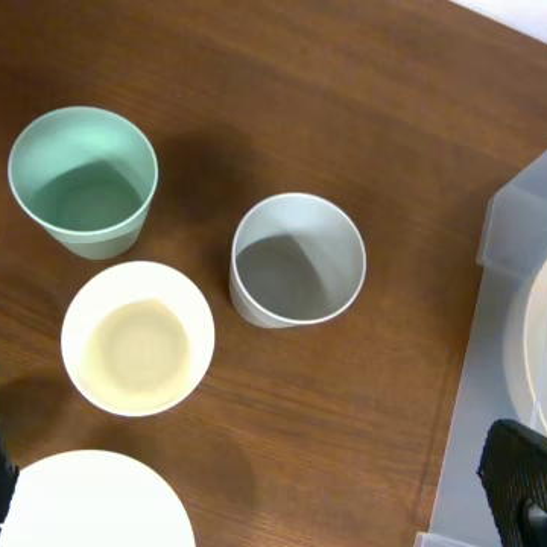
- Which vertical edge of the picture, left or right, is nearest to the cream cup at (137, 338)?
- left
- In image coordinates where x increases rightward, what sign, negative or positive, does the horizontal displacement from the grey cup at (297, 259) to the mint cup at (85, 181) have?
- negative
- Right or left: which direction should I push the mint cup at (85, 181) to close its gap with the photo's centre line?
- right
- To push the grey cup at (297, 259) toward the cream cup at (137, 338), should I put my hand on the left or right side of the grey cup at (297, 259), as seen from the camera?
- right
